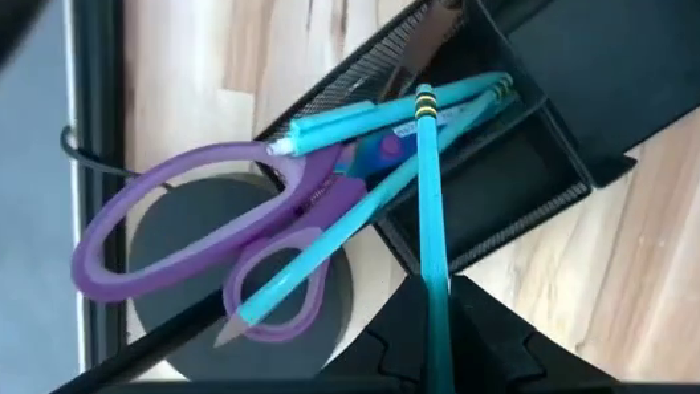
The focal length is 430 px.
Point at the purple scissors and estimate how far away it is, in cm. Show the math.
Position in the image: (288, 220)
Opposite edges: (160, 163), (253, 267)
Size in pixels = √((253 − 160)² + (267 − 163)²) = 140 px
Actual size ≈ 4.8 cm
Distance = focal length × actual size / size in pixels = 430 × 4.8 / 140 = 14.7 cm
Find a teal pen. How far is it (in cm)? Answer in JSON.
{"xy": [333, 126], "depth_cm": 15.9}
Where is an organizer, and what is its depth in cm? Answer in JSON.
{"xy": [621, 52], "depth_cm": 21.9}
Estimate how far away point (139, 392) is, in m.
0.04
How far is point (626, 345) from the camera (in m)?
0.26
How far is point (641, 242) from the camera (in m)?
0.24
